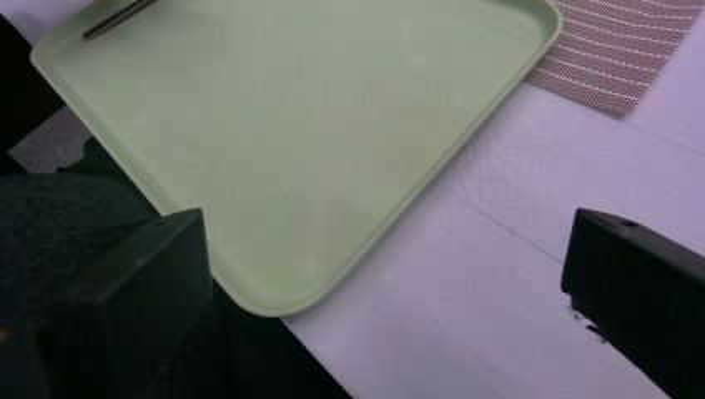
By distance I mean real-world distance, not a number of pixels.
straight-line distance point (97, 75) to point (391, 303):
315 millimeters
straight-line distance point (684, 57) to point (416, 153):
167 millimeters
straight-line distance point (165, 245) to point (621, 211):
198 millimeters
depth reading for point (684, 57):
211 millimeters
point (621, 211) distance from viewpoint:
175 millimeters
